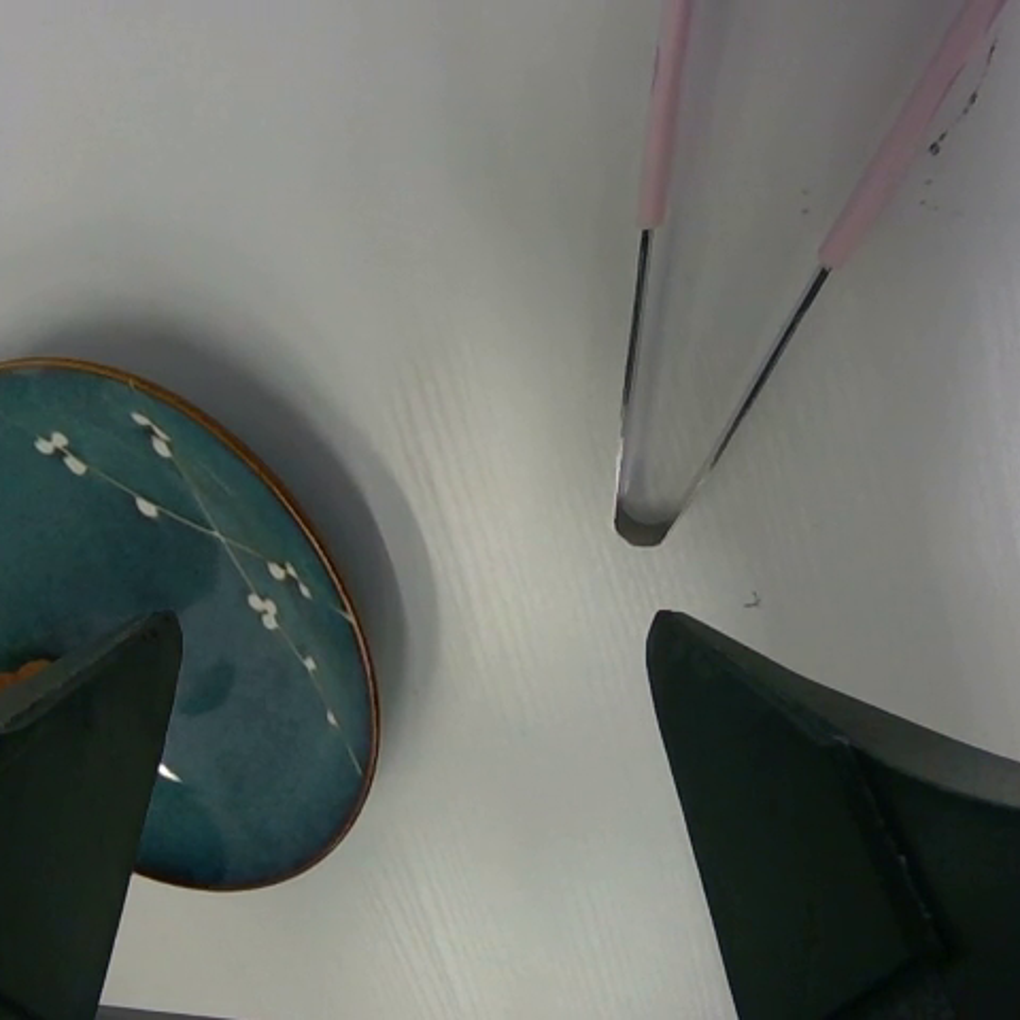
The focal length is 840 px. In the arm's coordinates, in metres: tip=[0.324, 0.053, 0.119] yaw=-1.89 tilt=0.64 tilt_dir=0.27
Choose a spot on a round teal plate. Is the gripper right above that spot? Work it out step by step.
Round teal plate: at (69, 500)
Spot straight below the gripper: (555, 469)
Offset right in the picture ≈ -0.178 m
Offset up in the picture ≈ -0.027 m
Picture right, in the arm's axes = (cos(yaw), sin(yaw)) = (cos(-1.89), sin(-1.89)) = (-0.314, -0.949)
Picture up, in the arm's axes = (-sin(yaw), cos(yaw)) = (0.949, -0.314)
Move = offset right × picture right + offset up × picture up = -0.178 × (-0.314, -0.949) + (-0.027) × (0.949, -0.314) = (0.030, 0.177) m
Target = tip + move = (0.324, 0.053) + (0.030, 0.177) = (0.354, 0.230) m
Distance to move = √(0.030² + 0.177²) = 0.180 m
Lined up (within 0.02 m)? 0.180 ≥ 0.02, so no
